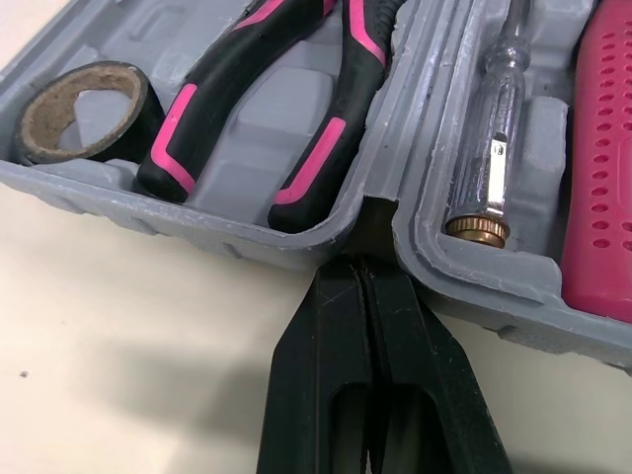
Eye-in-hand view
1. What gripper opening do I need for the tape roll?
Somewhere near 0.041 m.
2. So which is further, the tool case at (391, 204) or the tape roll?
The tape roll, I'd say.
